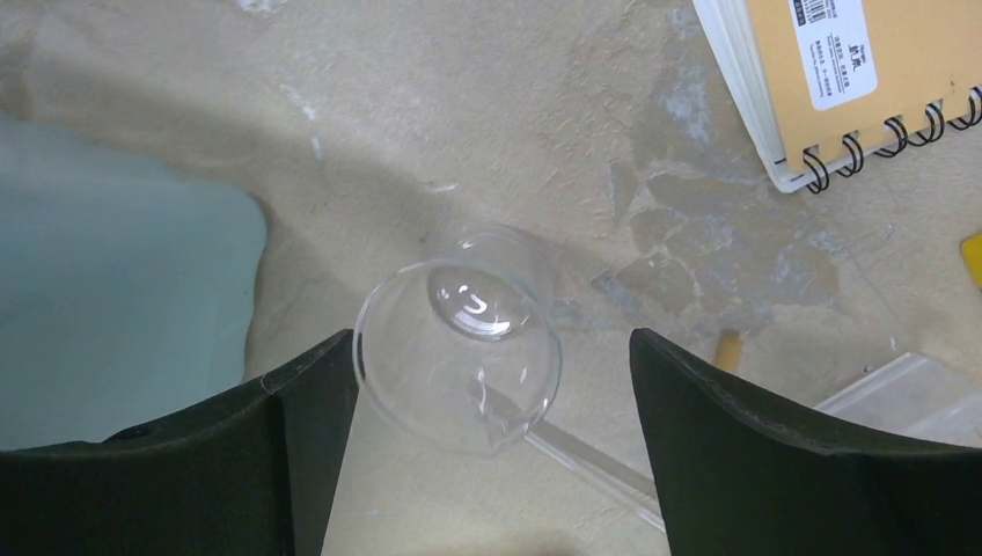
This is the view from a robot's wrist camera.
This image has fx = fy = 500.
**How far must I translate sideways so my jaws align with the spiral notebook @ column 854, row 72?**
The sideways correction needed to align the end effector with the spiral notebook @ column 854, row 72 is 11.2 cm right.

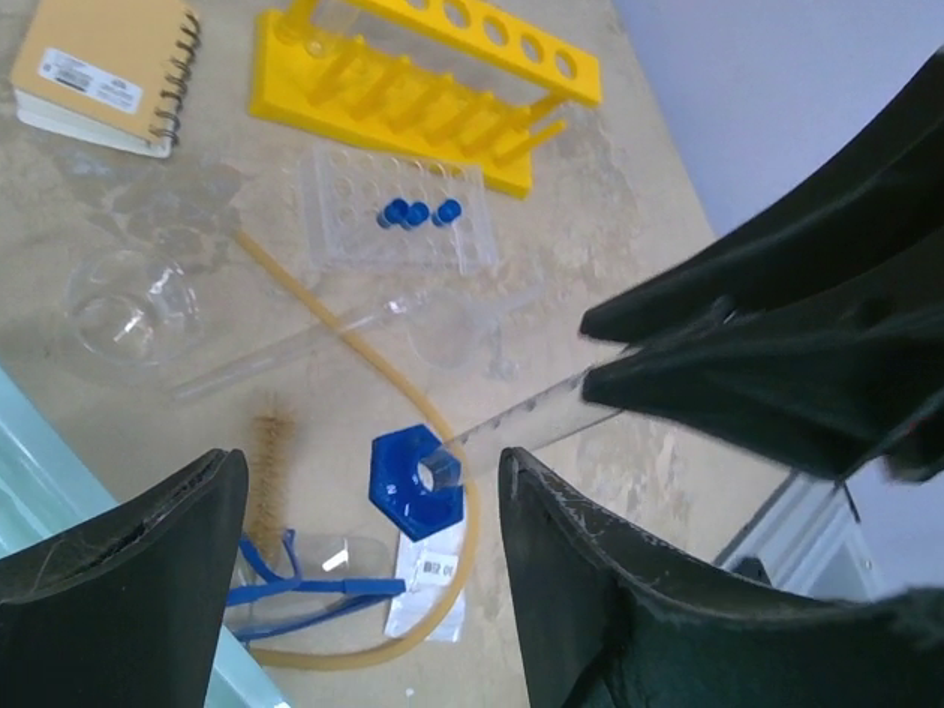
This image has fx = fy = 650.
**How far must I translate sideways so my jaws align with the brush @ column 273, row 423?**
The sideways correction needed to align the end effector with the brush @ column 273, row 423 is 7.0 cm left.

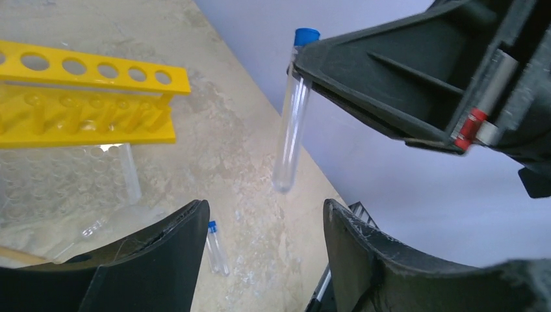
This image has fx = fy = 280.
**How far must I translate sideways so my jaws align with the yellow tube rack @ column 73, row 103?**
The sideways correction needed to align the end effector with the yellow tube rack @ column 73, row 103 is 25.4 cm left.

